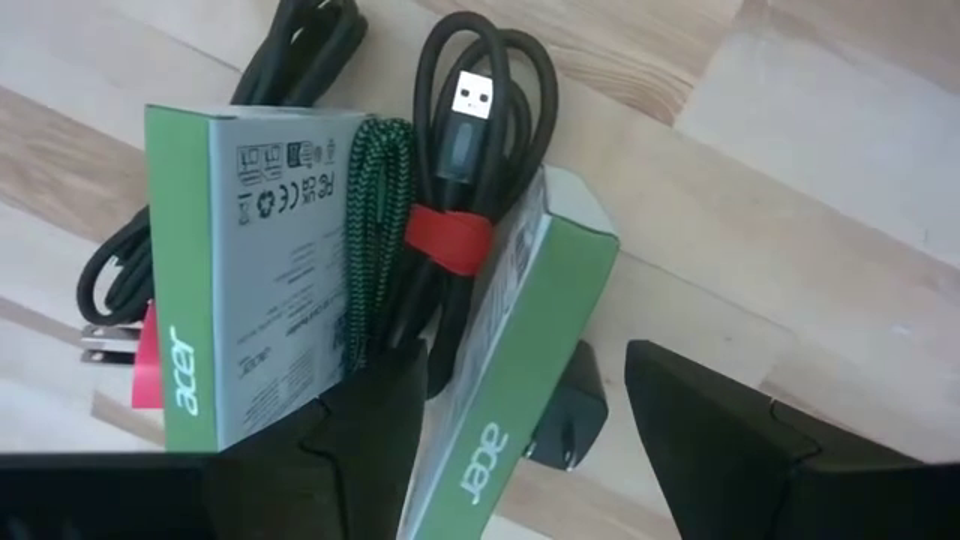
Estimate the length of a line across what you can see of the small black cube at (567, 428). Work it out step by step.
Real span ≈ 3.7 cm
Opposite edges: (549, 466), (598, 369)
Span in pixels = √((598 - 549)² + (466 - 369)²) = 109 px
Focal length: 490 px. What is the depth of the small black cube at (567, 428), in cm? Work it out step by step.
Distance from the camera = focal length · real span / span in pixels = 490 · 3.7 / 109 = 16.6 cm
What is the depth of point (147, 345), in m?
0.160
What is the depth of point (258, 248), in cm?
11.3
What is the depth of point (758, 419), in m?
0.068
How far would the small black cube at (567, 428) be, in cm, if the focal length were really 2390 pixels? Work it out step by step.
Distance from the camera = focal length · real span / span in pixels = 2390 · 3.7 / 109 = 81.1 cm
